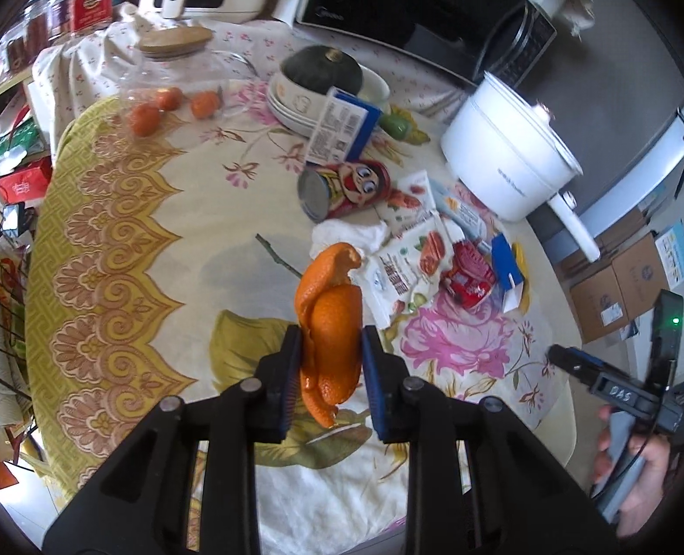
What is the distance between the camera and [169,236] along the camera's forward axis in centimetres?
19.5

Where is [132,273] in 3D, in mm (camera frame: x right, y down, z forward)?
(-171, -2, 170)

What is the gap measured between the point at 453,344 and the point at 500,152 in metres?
0.276

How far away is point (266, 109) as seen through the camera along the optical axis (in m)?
0.306

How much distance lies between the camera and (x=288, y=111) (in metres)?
0.269

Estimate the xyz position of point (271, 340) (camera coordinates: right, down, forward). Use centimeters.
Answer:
(-5.4, 4.8, 19.6)

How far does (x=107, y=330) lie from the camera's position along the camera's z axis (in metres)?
0.144

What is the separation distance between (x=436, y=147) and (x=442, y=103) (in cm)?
14.3

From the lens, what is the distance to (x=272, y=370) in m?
0.085

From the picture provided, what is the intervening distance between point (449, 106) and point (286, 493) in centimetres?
67.0

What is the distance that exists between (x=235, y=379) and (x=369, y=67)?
0.478m

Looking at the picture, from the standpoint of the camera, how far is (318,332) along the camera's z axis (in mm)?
111

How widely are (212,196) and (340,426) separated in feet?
0.762

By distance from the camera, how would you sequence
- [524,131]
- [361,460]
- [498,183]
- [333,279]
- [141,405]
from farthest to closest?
1. [498,183]
2. [524,131]
3. [361,460]
4. [141,405]
5. [333,279]

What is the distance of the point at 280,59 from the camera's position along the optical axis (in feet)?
1.011

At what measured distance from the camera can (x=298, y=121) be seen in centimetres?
27.5

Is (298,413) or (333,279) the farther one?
(298,413)

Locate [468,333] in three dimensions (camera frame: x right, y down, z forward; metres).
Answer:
(0.137, 0.062, 0.265)

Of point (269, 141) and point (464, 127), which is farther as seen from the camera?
point (464, 127)

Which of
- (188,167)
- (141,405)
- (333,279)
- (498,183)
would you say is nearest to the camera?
(333,279)

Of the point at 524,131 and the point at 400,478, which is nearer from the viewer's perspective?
the point at 400,478

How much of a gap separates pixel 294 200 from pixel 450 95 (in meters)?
0.446

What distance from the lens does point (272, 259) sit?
0.738ft
